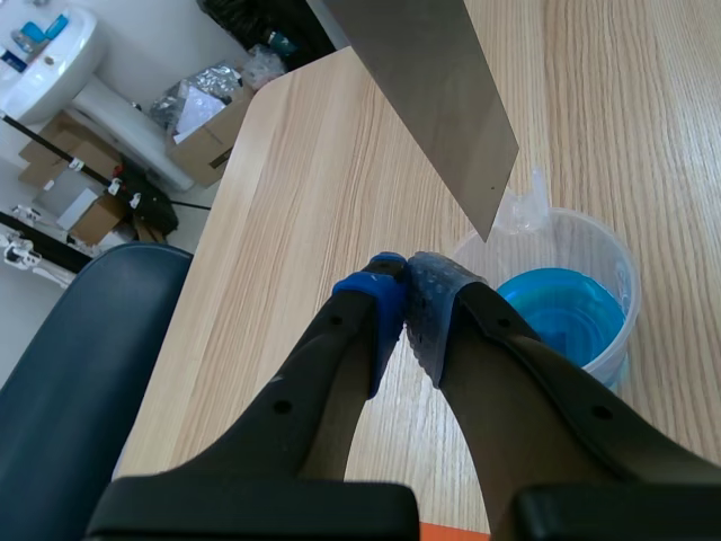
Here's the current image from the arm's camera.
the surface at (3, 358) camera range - 161.8 centimeters
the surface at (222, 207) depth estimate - 54.4 centimeters
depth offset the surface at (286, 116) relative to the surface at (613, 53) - 21.6 centimeters
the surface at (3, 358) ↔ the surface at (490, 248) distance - 198.6 centimeters
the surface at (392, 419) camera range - 30.2 centimeters
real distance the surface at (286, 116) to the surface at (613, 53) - 37.2 centimeters
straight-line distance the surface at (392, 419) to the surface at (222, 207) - 35.9 centimeters
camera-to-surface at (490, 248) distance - 24.6 centimeters
